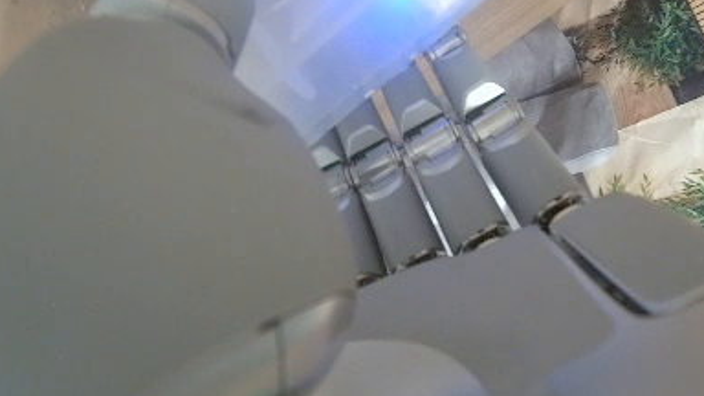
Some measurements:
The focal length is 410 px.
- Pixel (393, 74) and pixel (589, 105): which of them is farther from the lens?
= pixel (589, 105)
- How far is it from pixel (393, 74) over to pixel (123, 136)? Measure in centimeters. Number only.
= 8.3
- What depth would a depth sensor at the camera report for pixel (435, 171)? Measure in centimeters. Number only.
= 11.2
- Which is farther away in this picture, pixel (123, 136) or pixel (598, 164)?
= pixel (598, 164)
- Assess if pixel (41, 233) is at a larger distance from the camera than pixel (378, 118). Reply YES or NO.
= NO
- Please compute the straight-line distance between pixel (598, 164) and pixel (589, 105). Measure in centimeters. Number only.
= 5.9
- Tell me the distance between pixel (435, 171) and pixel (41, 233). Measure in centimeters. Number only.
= 8.7
